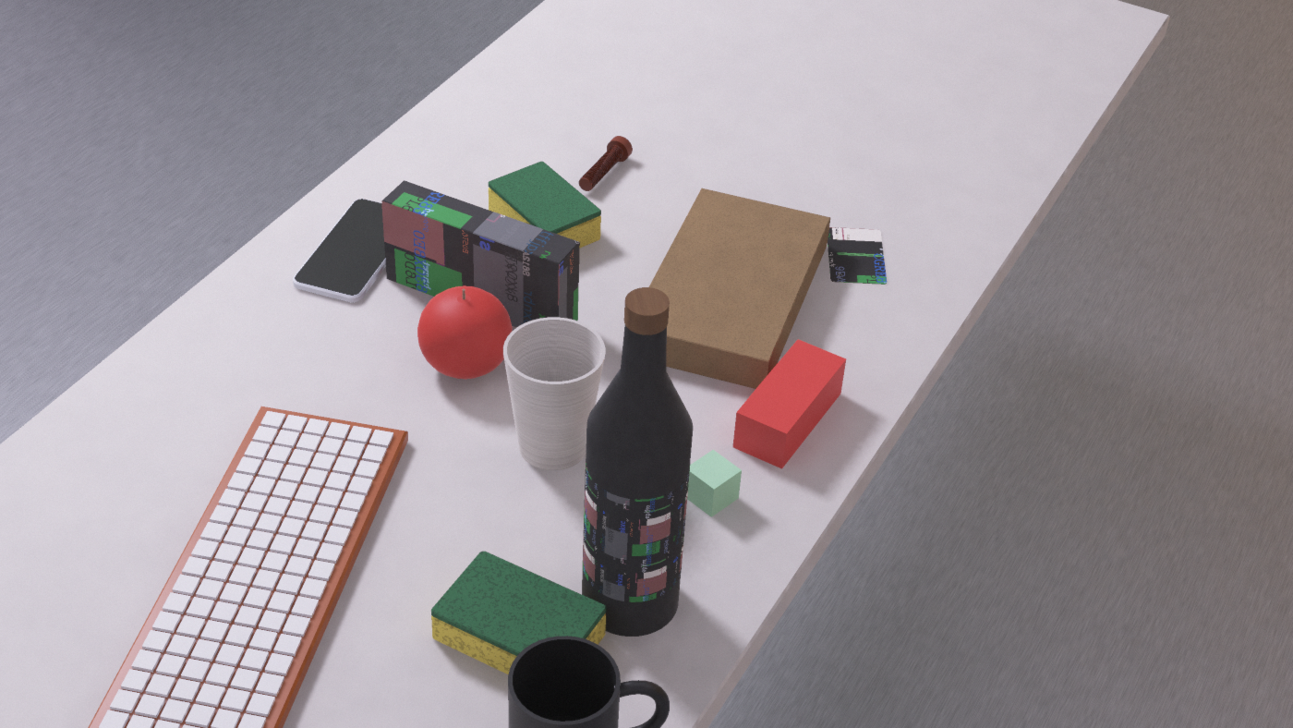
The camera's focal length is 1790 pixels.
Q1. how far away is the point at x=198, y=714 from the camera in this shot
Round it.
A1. about 1.3m

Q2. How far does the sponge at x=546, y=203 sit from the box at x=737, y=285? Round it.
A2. about 0.2m

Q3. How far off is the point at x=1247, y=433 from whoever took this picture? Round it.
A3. about 2.6m

